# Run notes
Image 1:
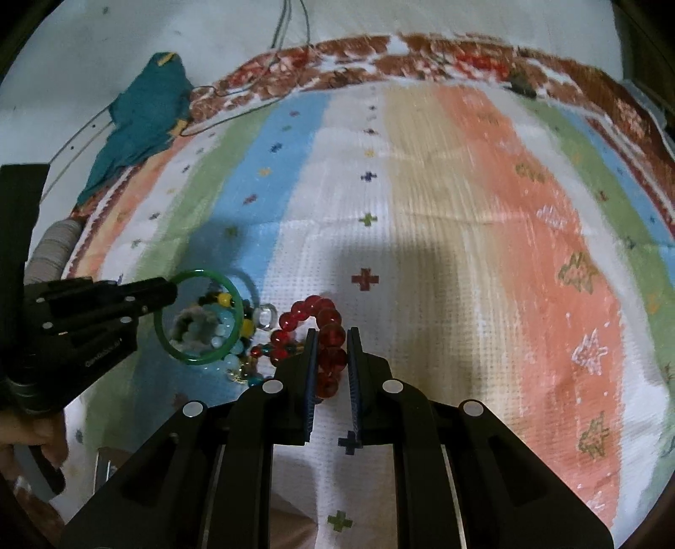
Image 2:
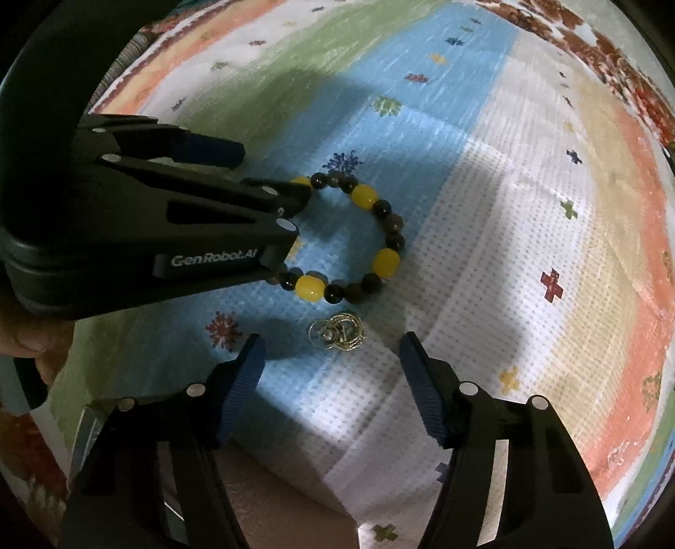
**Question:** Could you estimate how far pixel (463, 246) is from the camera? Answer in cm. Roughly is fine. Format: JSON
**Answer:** {"result_cm": 12}

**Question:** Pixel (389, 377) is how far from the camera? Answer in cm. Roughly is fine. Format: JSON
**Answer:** {"result_cm": 11}

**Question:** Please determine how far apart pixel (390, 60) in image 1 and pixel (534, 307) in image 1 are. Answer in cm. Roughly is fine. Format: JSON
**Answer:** {"result_cm": 65}

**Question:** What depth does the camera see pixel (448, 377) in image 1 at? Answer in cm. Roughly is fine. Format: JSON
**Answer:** {"result_cm": 14}

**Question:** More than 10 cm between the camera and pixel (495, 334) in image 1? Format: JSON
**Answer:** {"result": true}

